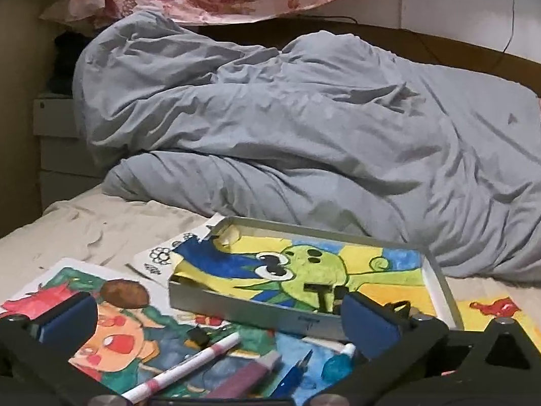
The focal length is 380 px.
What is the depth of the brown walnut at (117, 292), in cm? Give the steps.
Real size ≈ 6.4 cm
Opposite edges: (99, 290), (150, 298)
Size in pixels = √((150 − 99)² + (298 − 290)²) = 52 px
Distance = focal length × real size / size in pixels = 380 × 6.4 / 52 = 46.8 cm
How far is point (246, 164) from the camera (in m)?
0.715
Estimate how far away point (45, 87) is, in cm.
119.6
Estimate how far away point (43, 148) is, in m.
1.225
